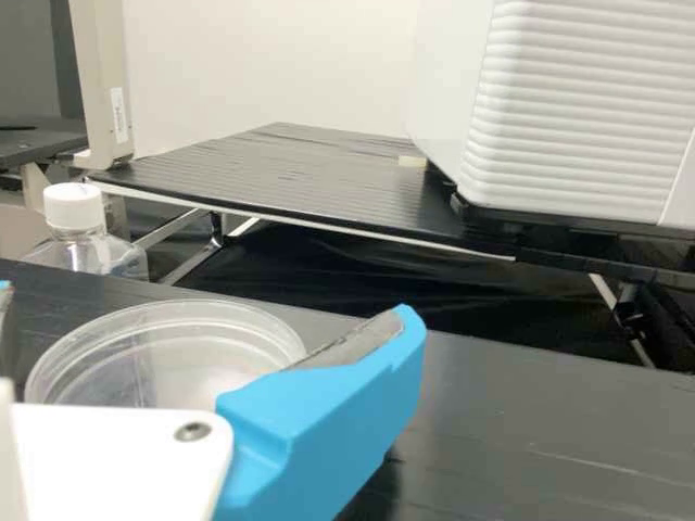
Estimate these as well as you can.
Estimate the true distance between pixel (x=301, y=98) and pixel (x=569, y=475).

1048 mm.

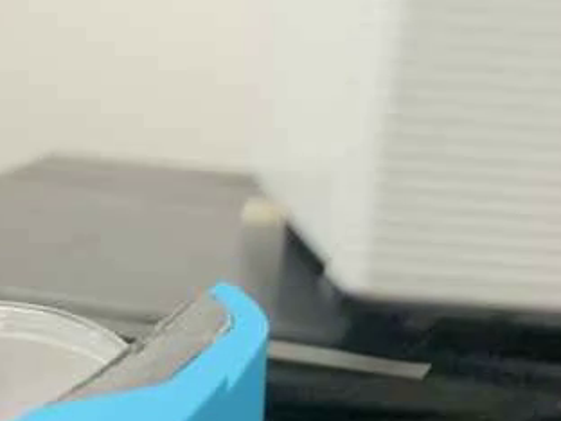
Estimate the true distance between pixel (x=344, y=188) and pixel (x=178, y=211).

358 mm.

